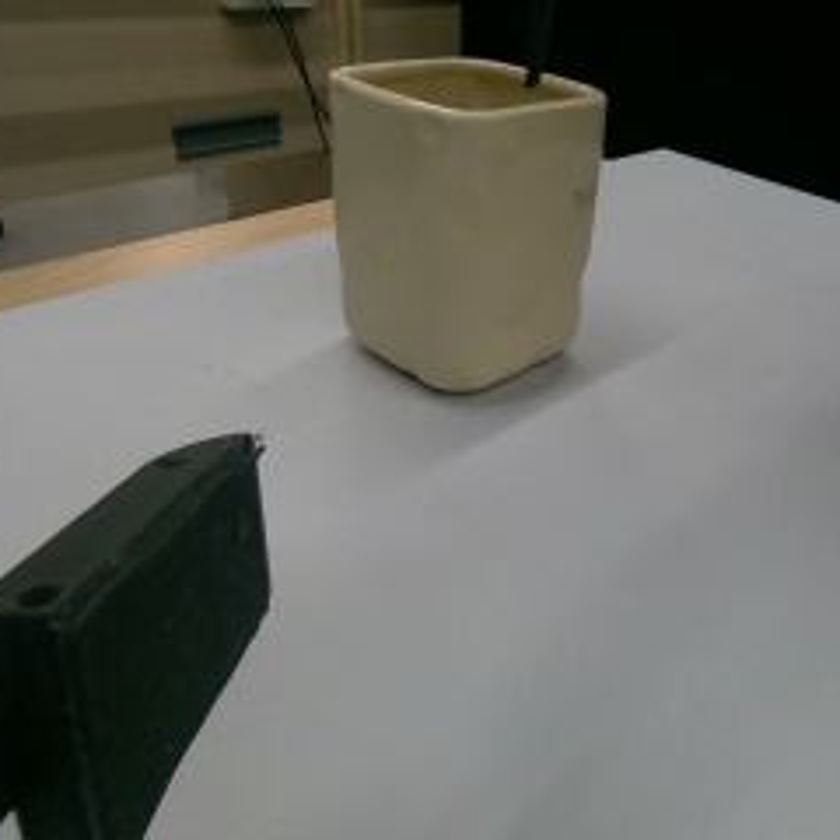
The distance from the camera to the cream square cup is two hundred fifty-one millimetres.
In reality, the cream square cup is ninety-seven millimetres wide.
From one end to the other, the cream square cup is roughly one hundred thirty-six millimetres.
